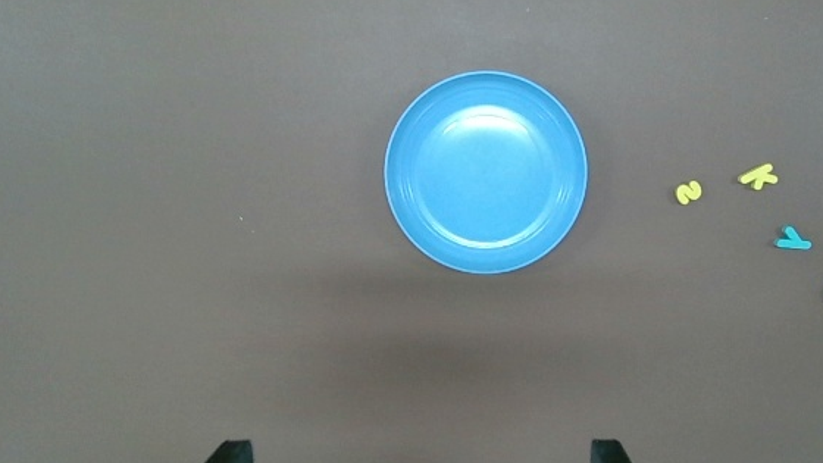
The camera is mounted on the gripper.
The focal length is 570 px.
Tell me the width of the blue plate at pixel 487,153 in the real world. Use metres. 0.196m.
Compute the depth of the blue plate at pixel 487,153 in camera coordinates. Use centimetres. 56.8cm.
